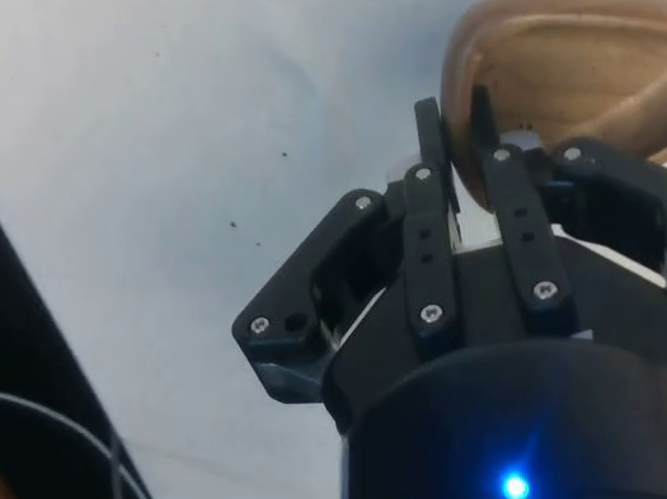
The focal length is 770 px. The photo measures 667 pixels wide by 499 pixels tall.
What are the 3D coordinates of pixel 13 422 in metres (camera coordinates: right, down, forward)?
(-0.297, 0.160, 0.736)

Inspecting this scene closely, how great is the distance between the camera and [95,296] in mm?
503

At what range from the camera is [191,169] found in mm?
412

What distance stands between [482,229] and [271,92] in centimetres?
12.9

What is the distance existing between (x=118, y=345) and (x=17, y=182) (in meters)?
0.141

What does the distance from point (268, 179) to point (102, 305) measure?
17.1 centimetres

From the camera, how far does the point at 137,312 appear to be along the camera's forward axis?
506mm

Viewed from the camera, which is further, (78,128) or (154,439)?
(154,439)

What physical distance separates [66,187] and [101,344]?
140 mm

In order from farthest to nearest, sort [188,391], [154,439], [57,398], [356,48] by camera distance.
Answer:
[57,398] > [154,439] > [188,391] > [356,48]

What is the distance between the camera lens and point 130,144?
0.409 metres

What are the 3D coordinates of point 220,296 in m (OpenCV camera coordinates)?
(-0.070, 0.029, 0.478)

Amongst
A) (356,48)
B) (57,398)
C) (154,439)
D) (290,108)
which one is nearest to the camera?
(356,48)

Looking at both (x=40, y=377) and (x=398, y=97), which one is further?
(x=40, y=377)

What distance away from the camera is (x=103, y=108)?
395mm

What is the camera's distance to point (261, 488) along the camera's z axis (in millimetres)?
633

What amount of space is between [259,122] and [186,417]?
283 millimetres

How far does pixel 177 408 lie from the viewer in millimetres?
575

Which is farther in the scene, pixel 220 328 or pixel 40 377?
pixel 40 377

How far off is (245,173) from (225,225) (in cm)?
4.2

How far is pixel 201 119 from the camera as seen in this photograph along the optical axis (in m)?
0.388

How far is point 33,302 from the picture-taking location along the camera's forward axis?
539 millimetres

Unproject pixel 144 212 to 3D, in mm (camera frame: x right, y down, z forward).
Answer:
(-107, -21, 441)
